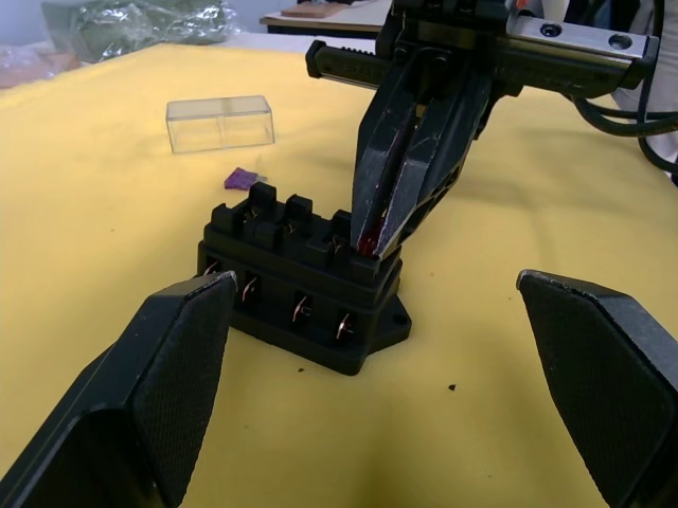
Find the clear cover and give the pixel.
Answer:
(220,124)

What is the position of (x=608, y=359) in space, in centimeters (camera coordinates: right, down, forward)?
(4.4, 1.8, 6.8)

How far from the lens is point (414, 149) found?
12.3 cm

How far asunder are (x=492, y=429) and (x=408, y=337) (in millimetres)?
37

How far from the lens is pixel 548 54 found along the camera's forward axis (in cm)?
12.9

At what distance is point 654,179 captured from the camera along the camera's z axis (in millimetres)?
226

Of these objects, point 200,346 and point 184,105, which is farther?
point 184,105

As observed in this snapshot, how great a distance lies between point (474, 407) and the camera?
0.365 ft

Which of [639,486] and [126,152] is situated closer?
[639,486]

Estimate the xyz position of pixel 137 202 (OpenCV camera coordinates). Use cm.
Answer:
(-10.5, -2.6, 21.5)

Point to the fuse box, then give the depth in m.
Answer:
(302, 277), 0.127 m

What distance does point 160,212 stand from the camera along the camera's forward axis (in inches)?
8.12

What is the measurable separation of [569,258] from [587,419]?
10.7 centimetres

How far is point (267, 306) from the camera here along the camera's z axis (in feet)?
0.445

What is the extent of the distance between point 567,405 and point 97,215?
0.691 feet

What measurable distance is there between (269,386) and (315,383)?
1.3 centimetres

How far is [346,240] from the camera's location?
0.429 ft

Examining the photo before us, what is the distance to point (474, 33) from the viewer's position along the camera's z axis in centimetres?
13.3

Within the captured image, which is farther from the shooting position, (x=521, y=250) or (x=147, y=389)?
(x=521, y=250)
